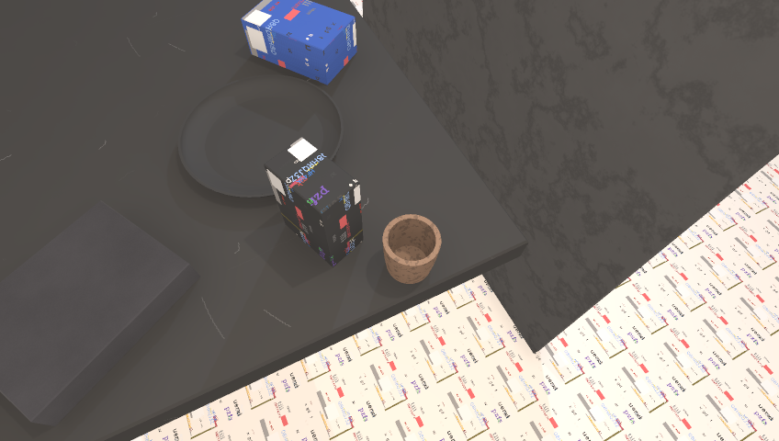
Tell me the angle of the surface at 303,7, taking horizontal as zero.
roughly 0°
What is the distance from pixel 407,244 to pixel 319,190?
roughly 99 millimetres
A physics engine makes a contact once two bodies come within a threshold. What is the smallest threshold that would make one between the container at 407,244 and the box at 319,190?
roughly 21 millimetres
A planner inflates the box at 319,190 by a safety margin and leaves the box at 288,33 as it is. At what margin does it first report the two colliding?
roughly 141 millimetres
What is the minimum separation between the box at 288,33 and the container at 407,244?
roughly 194 millimetres
